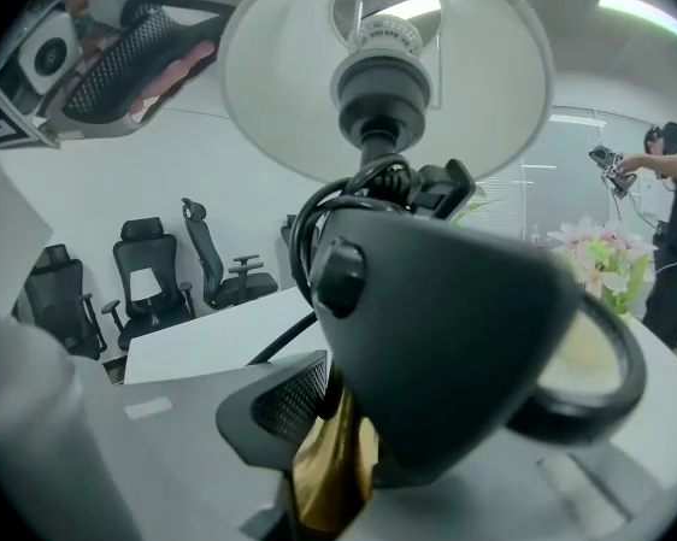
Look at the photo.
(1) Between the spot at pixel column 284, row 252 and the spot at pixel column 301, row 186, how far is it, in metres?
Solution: The distance is about 0.864 m.
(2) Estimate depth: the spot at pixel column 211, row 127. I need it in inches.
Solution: Its depth is about 49.8 in.
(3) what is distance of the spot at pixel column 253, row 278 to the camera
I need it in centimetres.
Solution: The spot at pixel column 253, row 278 sits about 144.3 cm away.
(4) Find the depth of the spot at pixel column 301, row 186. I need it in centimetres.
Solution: Somewhere near 214.7 cm.
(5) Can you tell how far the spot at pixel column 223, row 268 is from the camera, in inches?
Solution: I'd estimate 57.9 in.
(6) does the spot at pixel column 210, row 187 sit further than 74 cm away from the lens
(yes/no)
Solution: Yes.
